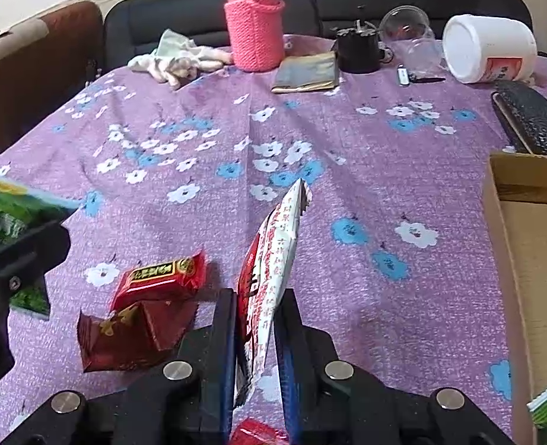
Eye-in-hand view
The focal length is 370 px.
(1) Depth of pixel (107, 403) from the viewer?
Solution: about 7.1 cm
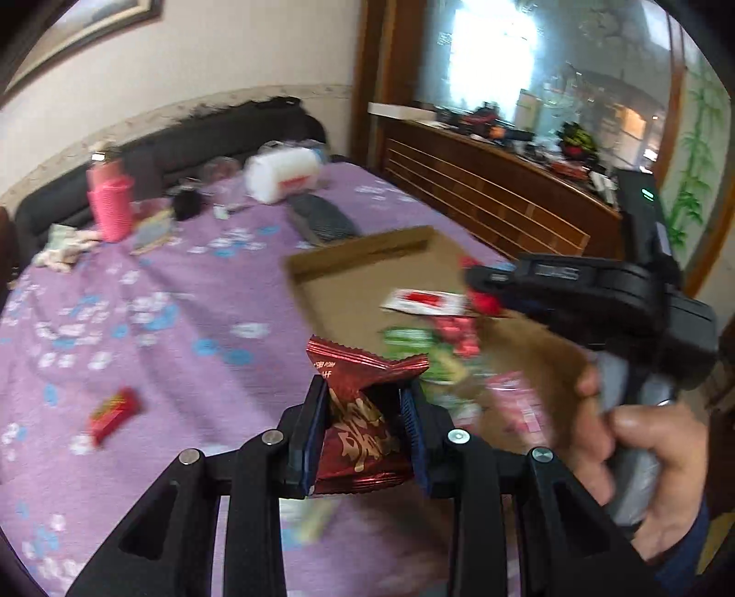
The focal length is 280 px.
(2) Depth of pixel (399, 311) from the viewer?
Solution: about 28.6 cm
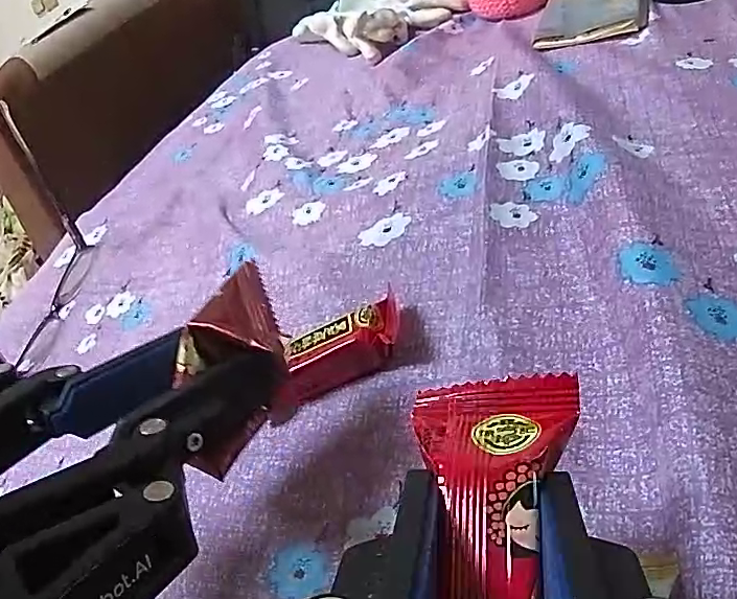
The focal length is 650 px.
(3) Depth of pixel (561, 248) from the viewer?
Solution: about 25.3 cm
